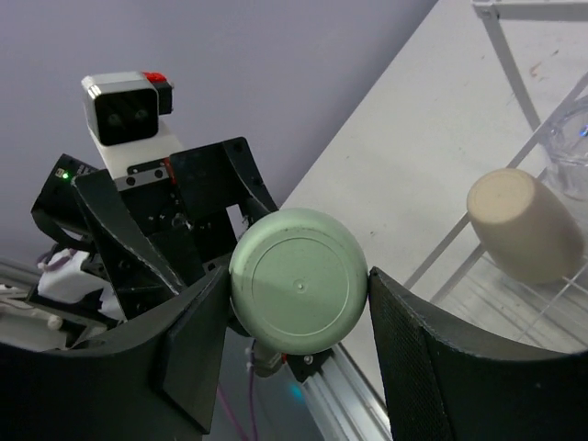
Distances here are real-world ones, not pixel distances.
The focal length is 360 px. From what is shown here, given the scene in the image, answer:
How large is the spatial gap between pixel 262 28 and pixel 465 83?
0.358m

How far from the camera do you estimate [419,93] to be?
0.635 meters

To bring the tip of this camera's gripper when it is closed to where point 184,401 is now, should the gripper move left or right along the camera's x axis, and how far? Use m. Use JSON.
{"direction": "left", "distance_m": 0.027}

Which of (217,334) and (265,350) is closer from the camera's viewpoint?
(217,334)

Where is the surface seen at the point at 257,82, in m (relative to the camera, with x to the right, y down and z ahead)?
(-0.081, -0.269, 0.672)

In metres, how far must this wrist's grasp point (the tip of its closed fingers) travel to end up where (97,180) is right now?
0.147

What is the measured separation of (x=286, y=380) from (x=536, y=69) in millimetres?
574

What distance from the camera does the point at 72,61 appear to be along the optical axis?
1.795 feet

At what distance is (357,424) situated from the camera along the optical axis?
44.4 centimetres

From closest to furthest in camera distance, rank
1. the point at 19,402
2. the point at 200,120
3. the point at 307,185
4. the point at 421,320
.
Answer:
the point at 19,402, the point at 421,320, the point at 200,120, the point at 307,185

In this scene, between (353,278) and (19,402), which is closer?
(19,402)

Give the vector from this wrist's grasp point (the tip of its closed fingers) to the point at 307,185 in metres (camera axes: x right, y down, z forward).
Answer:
(0.014, -0.104, 0.604)

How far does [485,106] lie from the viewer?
1.718 ft

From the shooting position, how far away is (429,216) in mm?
509

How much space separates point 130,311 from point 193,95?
50.8 cm

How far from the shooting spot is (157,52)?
23.06 inches

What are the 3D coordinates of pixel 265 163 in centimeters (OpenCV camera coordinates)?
(-7.4, -13.0, 75.2)

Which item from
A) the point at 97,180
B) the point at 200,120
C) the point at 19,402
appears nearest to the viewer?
the point at 19,402

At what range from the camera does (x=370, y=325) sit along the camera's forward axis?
498 mm

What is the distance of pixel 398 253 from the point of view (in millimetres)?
518

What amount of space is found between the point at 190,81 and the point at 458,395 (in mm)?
666

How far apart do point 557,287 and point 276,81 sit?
56.0cm

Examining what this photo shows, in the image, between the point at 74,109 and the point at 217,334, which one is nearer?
the point at 217,334

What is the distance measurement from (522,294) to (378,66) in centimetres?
56.4

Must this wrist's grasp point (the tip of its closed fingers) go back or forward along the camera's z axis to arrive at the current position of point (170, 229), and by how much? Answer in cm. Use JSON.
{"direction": "forward", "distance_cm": 10.2}

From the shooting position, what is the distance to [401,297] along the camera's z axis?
107mm

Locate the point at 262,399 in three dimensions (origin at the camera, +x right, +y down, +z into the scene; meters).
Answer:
(-0.063, 0.277, 0.575)
